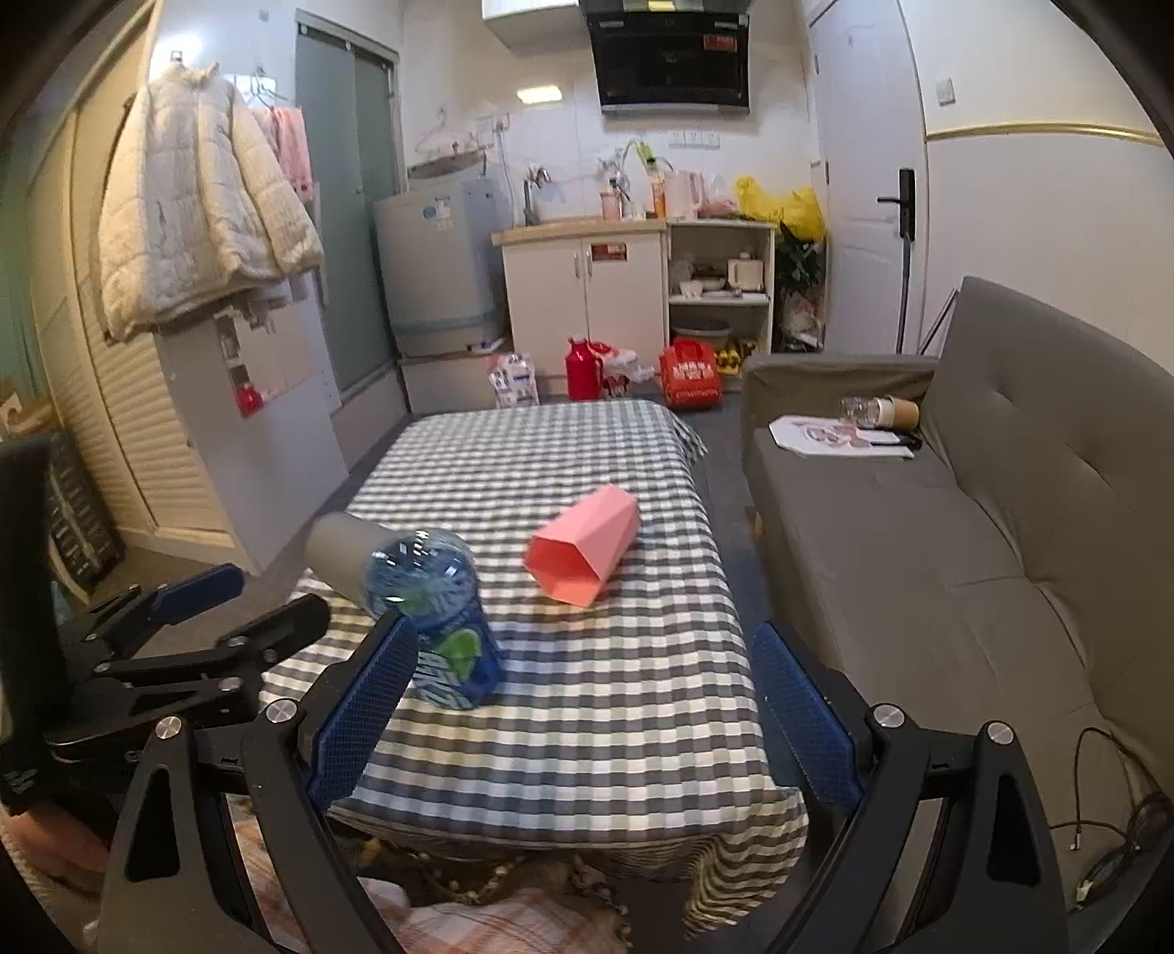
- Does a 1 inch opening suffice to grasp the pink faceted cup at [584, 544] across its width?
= no
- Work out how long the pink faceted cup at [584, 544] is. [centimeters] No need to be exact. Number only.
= 11
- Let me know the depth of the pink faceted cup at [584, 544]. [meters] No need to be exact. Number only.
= 0.32
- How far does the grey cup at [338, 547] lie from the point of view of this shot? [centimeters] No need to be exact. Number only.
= 33
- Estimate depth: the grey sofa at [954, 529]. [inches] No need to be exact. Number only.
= 26
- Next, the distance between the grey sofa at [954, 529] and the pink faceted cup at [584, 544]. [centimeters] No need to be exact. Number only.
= 78
